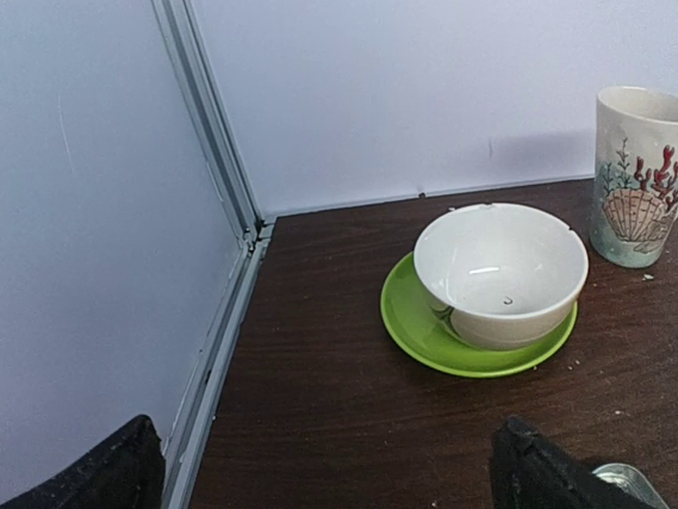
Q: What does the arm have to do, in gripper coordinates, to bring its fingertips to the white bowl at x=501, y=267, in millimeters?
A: Measured from the fingertips in the gripper's frame, the white bowl at x=501, y=267 lies 136 millimeters right, 55 millimeters down and 193 millimeters forward.
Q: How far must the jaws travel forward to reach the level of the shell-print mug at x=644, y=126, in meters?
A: Along the tool axis, the shell-print mug at x=644, y=126 sits beyond the tool tip by 0.164 meters.
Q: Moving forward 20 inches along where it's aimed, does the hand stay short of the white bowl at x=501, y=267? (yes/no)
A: no
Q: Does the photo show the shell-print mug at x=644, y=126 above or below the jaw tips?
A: In the photo, the shell-print mug at x=644, y=126 is above the jaw tips.
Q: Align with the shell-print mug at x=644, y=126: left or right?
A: From the hand's current position, the shell-print mug at x=644, y=126 is to the right.
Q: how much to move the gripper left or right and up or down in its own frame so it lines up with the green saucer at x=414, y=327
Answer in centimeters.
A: To line the gripper up with the green saucer at x=414, y=327 in its own frame, it should move 6.5 centimeters right and 9.1 centimeters down.
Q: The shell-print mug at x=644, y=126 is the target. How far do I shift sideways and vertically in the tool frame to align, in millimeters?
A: The sideways and vertical offset from the gripper's axis to the shell-print mug at x=644, y=126 is 223 millimeters right and 70 millimeters up.
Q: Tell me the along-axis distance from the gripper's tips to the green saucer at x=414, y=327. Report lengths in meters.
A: In the gripper's forward direction, the gap from the tips to the green saucer at x=414, y=327 measures 0.169 meters.
